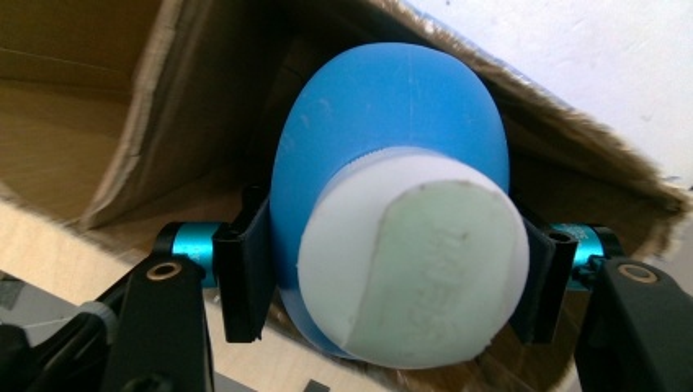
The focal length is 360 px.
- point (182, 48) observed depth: 3.9 in
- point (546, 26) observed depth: 9.2 in
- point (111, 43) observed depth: 8.4 in
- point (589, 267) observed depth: 3.1 in
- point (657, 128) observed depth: 9.7 in
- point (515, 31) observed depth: 9.2 in
